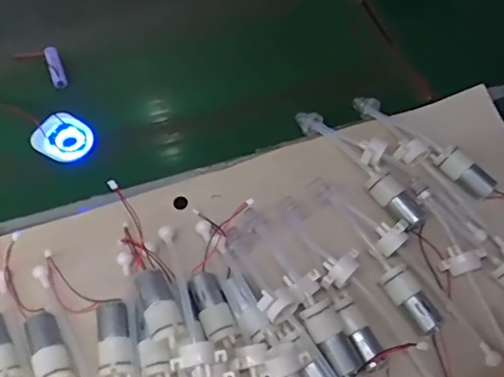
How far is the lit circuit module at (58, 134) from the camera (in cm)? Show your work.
Opposite edges: (40, 124), (87, 153)
Physical span ≈ 5.5 cm
Apparent span = √((87 − 40)² + (153 − 124)²) = 55 px
Focal length ≈ 530 px
Distance from the camera = focal length × physical span / apparent span = 530 × 5.5 / 55 = 53.0 cm
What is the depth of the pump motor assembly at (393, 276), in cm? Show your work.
Opposite edges: (318, 178), (433, 332)
Physical span ≈ 16.5 cm
Apparent span = √((433 − 318)² + (332 − 178)²) = 192 px
Distance from the camera = focal length × physical span / apparent span = 530 × 16.5 / 192 = 45.5 cm
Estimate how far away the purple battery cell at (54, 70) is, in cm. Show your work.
Opposite edges: (49, 46), (62, 88)
Physical span ≈ 4.6 cm
Apparent span = √((62 − 49)² + (88 − 46)²) = 44 px
Distance from the camera = focal length × physical span / apparent span = 530 × 4.6 / 44 = 55.4 cm
